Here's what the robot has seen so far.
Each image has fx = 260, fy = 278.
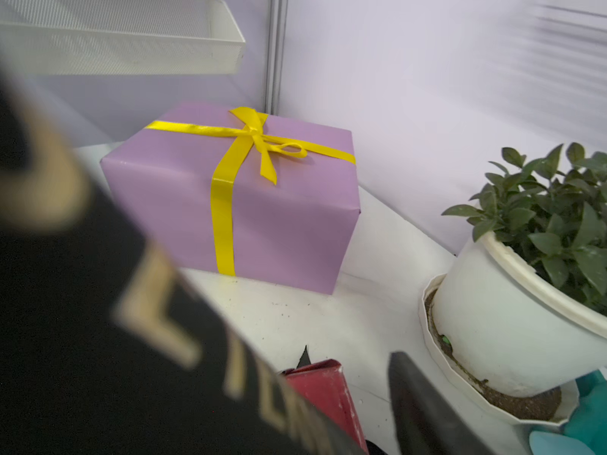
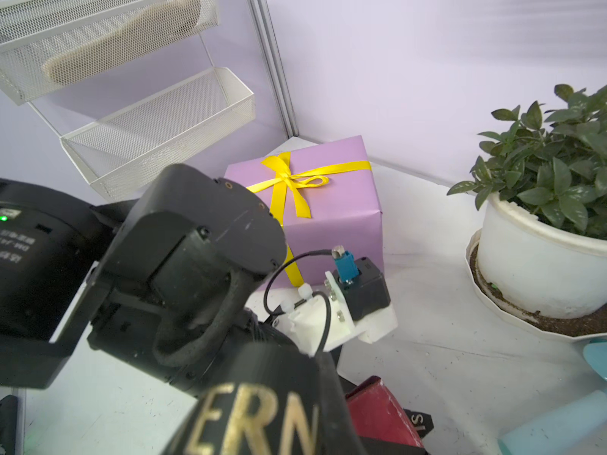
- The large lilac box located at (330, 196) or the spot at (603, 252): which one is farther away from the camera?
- the large lilac box located at (330, 196)
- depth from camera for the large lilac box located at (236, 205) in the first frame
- 9.5 inches
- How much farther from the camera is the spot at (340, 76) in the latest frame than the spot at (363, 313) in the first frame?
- 9.6 inches
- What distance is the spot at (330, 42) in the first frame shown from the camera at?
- 20.2 inches
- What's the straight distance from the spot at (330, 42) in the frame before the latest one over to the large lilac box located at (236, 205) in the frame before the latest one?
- 17.5 inches
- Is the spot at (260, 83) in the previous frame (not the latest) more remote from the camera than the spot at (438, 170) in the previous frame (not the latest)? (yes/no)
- yes
